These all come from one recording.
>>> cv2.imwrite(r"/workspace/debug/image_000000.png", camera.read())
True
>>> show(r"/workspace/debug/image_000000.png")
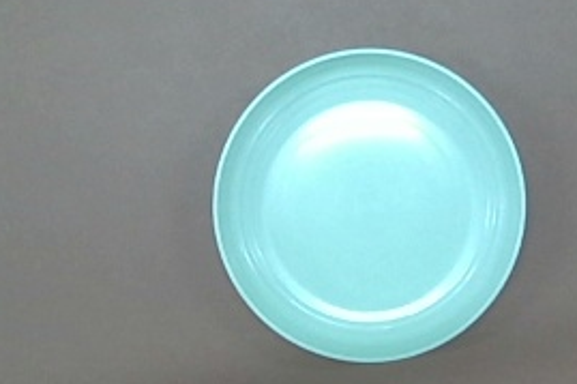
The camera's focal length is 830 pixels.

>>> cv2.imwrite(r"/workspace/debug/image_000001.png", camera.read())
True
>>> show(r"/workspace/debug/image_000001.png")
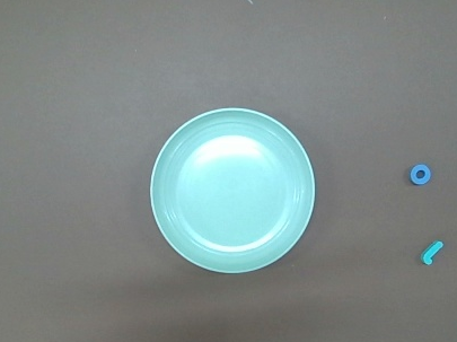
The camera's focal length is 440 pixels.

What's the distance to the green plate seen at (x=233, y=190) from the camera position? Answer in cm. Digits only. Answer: 54.6
